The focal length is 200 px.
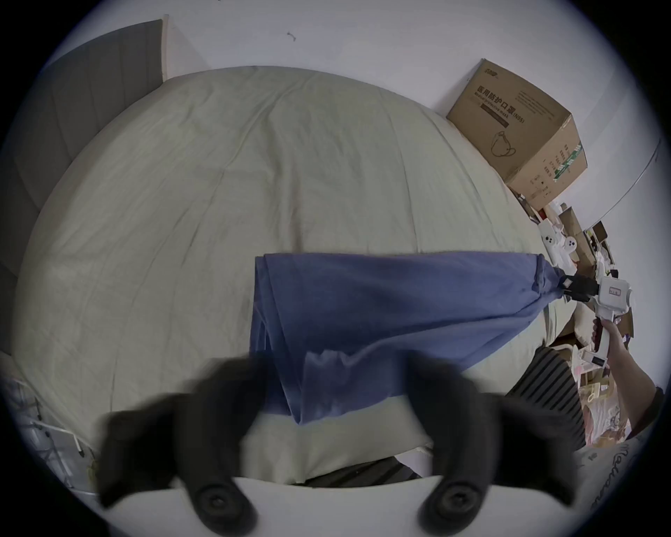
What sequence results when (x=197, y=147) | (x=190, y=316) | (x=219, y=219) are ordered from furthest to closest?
(x=197, y=147)
(x=219, y=219)
(x=190, y=316)

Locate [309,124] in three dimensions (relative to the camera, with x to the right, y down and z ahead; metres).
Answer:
(-0.046, -0.256, 0.290)

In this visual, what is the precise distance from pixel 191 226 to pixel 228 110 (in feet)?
0.970

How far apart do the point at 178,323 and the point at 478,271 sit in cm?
33.9

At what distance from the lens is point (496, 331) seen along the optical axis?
0.195 m

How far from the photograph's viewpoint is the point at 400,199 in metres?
0.257

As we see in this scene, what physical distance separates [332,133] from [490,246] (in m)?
0.348

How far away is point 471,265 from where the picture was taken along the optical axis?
0.231 meters

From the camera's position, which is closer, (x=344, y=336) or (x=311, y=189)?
(x=344, y=336)

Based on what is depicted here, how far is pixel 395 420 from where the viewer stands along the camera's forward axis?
0.139m

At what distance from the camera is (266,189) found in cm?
20.1

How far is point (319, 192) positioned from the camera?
219 millimetres

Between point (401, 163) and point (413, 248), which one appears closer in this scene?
point (413, 248)

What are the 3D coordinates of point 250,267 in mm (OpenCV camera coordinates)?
(-73, -1, 160)

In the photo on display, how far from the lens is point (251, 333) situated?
138 mm

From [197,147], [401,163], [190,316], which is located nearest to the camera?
[190,316]

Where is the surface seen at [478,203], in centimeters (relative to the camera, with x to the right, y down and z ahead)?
(31.4, -14.6, 35.0)

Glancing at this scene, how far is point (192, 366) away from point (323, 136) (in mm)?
347

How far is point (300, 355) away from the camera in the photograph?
0.437 feet

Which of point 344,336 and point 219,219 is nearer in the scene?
point 344,336

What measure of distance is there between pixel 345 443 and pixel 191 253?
20.9 cm

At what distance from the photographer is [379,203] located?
0.784ft

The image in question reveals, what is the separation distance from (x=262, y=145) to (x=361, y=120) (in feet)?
0.852
